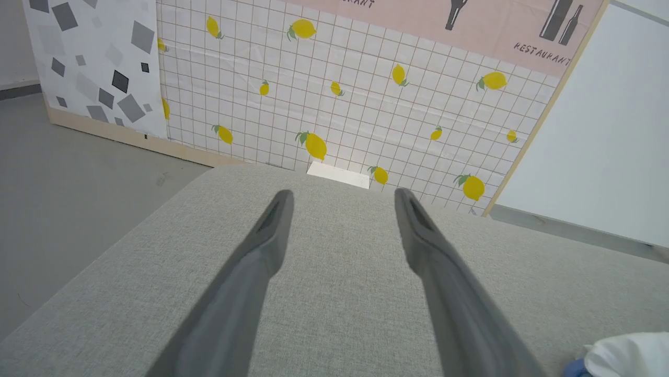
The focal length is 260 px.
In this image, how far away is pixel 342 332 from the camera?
0.680ft

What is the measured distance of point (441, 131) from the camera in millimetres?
859

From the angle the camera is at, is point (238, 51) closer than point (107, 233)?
No

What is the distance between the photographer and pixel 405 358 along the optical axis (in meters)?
0.20

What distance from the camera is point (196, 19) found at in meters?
0.79

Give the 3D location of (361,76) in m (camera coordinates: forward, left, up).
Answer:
(0.813, -0.090, 0.324)

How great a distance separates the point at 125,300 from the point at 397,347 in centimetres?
22.4

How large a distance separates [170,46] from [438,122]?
92.2 cm

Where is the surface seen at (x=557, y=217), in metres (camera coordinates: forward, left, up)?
(1.153, -1.042, -0.179)

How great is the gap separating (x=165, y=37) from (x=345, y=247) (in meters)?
0.95

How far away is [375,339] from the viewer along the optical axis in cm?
20.6

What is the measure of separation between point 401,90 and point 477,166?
14.99 inches

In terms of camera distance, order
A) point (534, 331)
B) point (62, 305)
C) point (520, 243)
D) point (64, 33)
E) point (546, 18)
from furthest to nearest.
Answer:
point (64, 33), point (546, 18), point (520, 243), point (534, 331), point (62, 305)

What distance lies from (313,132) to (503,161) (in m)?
0.67

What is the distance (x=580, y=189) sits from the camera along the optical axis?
107.8 cm

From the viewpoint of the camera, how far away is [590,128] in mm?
960

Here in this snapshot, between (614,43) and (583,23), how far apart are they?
0.31m

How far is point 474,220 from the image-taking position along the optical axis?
1.369 feet

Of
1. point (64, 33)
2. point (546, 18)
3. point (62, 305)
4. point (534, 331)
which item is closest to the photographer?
point (62, 305)

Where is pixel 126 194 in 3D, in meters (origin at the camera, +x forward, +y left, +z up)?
(0.831, 0.682, -0.053)

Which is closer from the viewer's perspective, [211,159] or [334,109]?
[334,109]

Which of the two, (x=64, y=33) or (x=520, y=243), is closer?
(x=520, y=243)

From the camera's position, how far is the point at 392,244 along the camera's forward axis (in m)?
0.31
